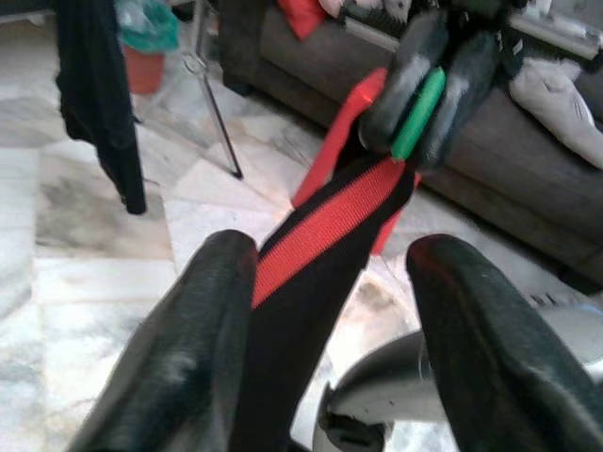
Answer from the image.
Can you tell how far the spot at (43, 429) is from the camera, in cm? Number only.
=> 72
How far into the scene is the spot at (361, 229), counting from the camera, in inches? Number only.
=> 7
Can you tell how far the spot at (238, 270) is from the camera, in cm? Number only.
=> 8
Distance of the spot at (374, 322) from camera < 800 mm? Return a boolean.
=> false
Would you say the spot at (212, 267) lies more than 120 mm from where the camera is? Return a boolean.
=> false
